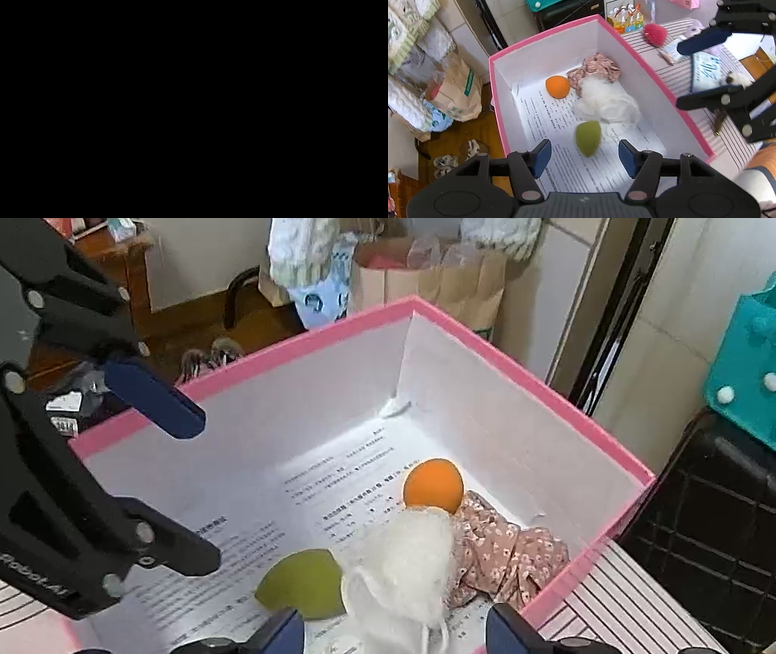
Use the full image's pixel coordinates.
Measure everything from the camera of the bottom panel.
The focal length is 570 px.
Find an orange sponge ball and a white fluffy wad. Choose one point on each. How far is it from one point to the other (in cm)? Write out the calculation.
Orange sponge ball: at (436, 484), depth ≈ 37.4 cm
White fluffy wad: at (409, 573), depth ≈ 29.2 cm
Gap across the image ≈ 5.2 cm
Depth gap = 37.4 - 29.2 = 8.2 cm
Total distance = √(gap across the image² + depth gap²) = √(5.2² + 8.2²) = 9.7 cm
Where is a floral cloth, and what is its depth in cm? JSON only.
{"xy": [508, 554], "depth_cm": 31.6}
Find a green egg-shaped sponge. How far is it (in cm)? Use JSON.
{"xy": [300, 584], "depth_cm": 31.9}
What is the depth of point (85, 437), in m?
0.26
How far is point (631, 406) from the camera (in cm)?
106.4
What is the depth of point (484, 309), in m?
1.14
